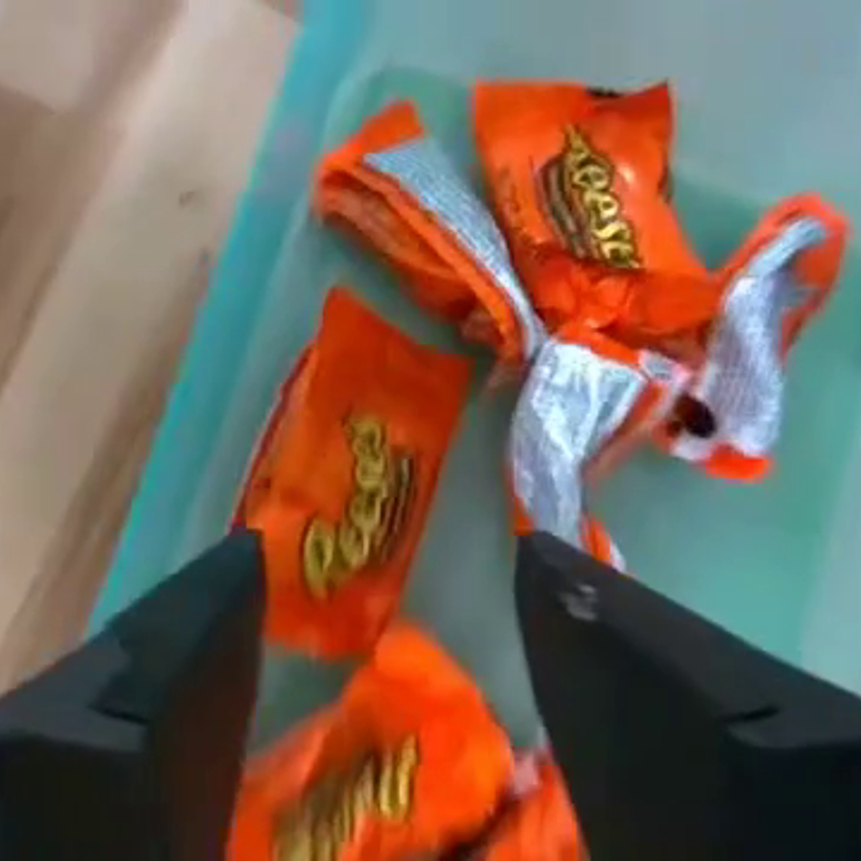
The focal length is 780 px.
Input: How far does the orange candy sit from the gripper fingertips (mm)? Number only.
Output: 60
